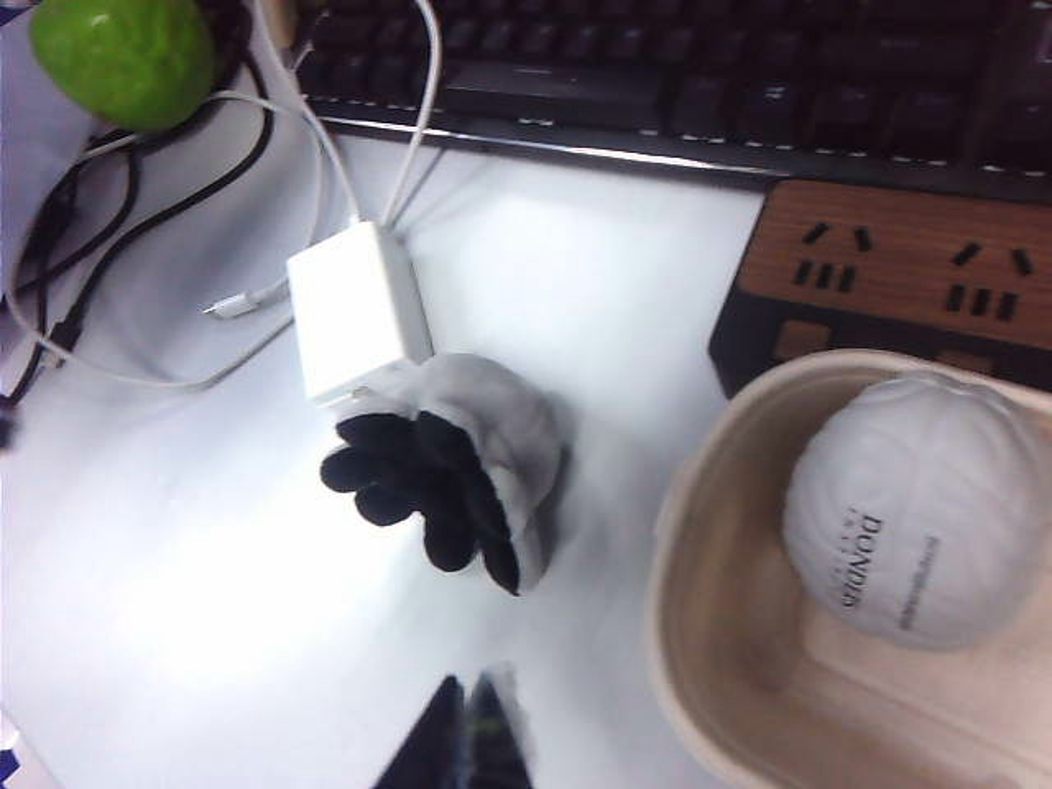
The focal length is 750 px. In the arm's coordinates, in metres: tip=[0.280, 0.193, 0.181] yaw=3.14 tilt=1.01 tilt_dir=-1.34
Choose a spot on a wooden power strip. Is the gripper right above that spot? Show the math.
Wooden power strip: at (921, 272)
Spot straight below the gripper: (651, 705)
Gap right in the image ~ 0.082 m
Gap up in the image ~ 0.117 m
Image right, in the arm's axes = (cos(yaw), sin(yaw)) = (cos(3.14), sin(3.14)) = (-1.000, 0.002)
Image up, in the arm's axes = (-sin(yaw), cos(yaw)) = (-0.002, -1.000)
Move = gap right * image right + gap up * image up = 0.082 * (-1.000, 0.002) + 0.117 * (-0.002, -1.000) = (-0.082, -0.117) m
Target = tip + move = (0.280, 0.193) + (-0.082, -0.117) = (0.198, 0.076) m
Length of the move = sqrt((-0.082)**2 + (-0.117)**2) = 0.143 m
Lined up (within 0.02 m)? 0.143 >= 0.02, so no
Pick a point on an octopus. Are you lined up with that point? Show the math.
Octopus: at (467, 441)
Spot straight below the gripper: (651, 705)
Gap right in the image ~ -0.045 m
Gap up in the image ~ 0.068 m
Image right, in the arm's axes = (cos(yaw), sin(yaw)) = (cos(3.14), sin(3.14)) = (-1.000, 0.002)
Image up, in the arm's axes = (-sin(yaw), cos(yaw)) = (-0.002, -1.000)
Move = gap right * image right + gap up * image up = -0.045 * (-1.000, 0.002) + 0.068 * (-0.002, -1.000) = (0.045, -0.068) m
Target = tip + move = (0.280, 0.193) + (0.045, -0.068) = (0.325, 0.125) m
Length of the move = sqrt(0.045**2 + (-0.068)**2) = 0.082 m
Lined up (within 0.02 m)? 0.082 >= 0.02, so no
